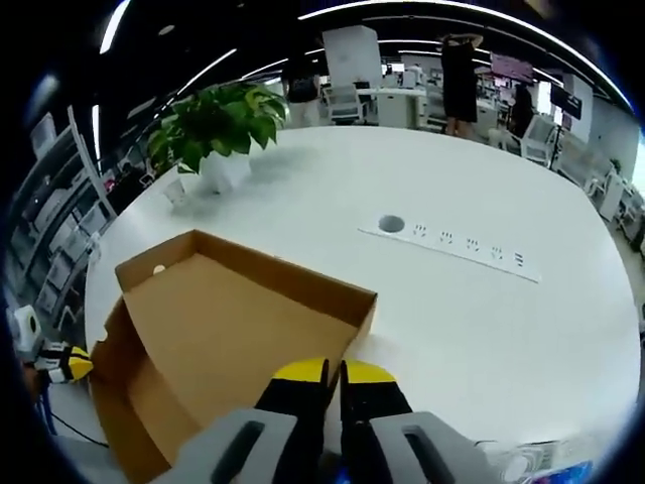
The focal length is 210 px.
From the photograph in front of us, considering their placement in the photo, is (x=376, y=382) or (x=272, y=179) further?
(x=272, y=179)

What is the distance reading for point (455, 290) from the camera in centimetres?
22.6

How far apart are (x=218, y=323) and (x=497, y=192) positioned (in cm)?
54.5

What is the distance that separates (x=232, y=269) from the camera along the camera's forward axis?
0.261 m

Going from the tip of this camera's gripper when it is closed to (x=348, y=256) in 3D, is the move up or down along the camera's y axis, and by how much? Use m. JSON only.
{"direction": "up", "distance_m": 0.059}

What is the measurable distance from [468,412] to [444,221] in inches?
10.91

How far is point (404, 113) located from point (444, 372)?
296.7 cm

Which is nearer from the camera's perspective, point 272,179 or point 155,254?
point 155,254

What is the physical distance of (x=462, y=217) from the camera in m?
0.308

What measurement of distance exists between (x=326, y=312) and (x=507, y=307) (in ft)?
0.730

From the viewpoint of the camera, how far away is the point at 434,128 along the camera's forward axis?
2.152 meters

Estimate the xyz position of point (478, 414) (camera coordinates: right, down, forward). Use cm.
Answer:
(14.1, 15.1, 12.7)

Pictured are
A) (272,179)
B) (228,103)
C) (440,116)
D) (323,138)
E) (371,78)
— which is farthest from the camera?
(371,78)

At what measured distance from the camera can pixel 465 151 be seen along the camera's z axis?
501 mm

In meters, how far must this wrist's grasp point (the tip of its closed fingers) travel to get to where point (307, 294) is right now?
0.089

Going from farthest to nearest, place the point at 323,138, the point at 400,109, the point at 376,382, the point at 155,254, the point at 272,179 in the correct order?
the point at 400,109 → the point at 323,138 → the point at 272,179 → the point at 155,254 → the point at 376,382

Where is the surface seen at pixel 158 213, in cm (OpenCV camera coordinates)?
(-62.8, -16.6, 57.4)

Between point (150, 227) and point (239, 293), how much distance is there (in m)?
0.589

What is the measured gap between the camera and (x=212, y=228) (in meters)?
0.404

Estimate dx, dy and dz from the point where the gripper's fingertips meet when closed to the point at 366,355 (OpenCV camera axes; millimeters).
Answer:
(23, 41, 70)

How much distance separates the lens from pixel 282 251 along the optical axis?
1.040 feet

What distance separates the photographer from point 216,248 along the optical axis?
0.267 m

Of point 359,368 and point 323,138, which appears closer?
point 359,368

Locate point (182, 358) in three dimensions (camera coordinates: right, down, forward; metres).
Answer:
(-0.137, 0.091, 0.145)

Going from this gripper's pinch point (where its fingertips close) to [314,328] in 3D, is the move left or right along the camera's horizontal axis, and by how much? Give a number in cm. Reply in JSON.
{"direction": "left", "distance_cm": 2.7}

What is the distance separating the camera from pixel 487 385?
0.144m

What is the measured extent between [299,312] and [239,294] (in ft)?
0.250
